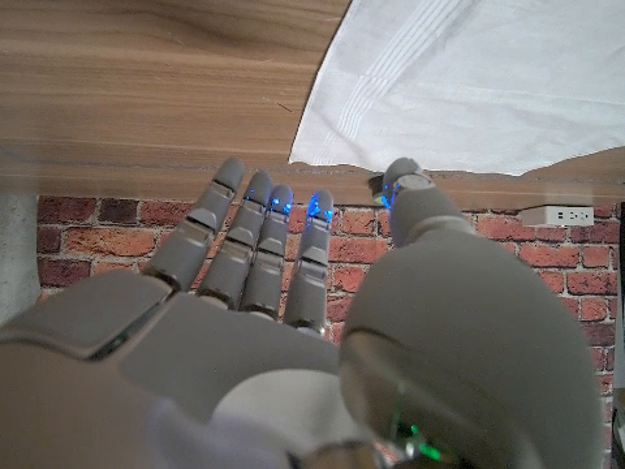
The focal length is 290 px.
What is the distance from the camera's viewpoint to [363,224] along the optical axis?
30.68 inches

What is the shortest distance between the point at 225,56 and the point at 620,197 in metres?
0.904

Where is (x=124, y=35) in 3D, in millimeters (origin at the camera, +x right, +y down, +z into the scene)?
(-126, -122, 185)

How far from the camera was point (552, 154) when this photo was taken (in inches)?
16.74

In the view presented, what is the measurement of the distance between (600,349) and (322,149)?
1058 mm

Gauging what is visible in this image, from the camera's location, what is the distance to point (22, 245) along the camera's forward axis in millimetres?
619

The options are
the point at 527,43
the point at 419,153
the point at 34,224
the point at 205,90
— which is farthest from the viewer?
the point at 34,224

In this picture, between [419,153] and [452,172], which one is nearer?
[419,153]

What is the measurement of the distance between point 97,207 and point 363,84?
0.677 metres

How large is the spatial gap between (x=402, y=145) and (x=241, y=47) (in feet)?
0.791

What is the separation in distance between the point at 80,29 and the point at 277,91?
14.3 cm

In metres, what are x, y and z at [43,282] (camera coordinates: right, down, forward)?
(-0.616, 0.100, 0.602)

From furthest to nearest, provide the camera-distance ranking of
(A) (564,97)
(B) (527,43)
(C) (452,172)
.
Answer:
(C) (452,172)
(A) (564,97)
(B) (527,43)

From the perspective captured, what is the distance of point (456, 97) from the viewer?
27.7 cm

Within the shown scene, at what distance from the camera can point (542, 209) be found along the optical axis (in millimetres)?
814

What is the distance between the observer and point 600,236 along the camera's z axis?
938 mm

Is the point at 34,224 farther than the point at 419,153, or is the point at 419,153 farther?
the point at 34,224

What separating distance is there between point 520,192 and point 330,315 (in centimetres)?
48.2

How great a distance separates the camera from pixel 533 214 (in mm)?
838

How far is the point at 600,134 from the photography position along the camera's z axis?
14.31 inches

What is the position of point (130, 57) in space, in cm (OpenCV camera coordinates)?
(-13.4, -12.0, 20.5)

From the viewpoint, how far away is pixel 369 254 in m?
0.777

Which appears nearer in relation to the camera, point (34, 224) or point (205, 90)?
point (205, 90)
